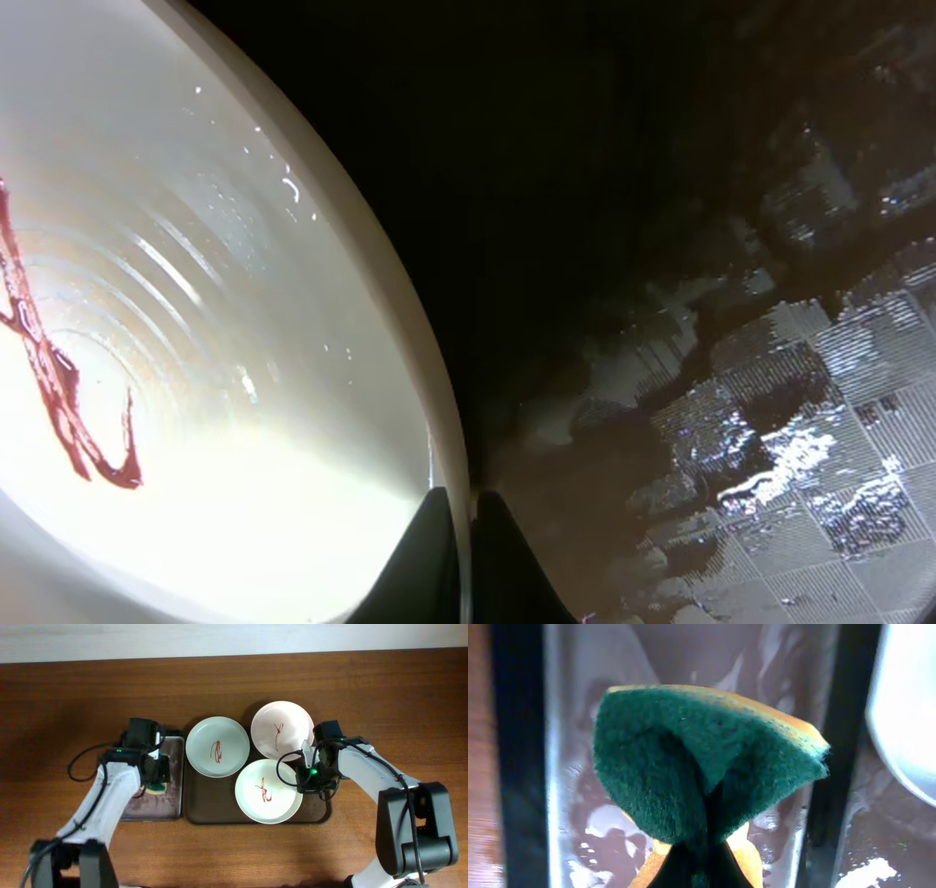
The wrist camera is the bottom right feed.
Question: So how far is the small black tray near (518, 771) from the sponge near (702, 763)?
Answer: 15.3 cm

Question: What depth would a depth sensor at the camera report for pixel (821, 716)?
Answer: 14.7 cm

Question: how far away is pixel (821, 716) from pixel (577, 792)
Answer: 17.0 cm

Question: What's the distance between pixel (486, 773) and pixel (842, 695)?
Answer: 25.0 cm

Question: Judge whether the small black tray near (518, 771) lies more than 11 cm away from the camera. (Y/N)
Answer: Y

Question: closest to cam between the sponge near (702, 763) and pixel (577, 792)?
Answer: the sponge near (702, 763)

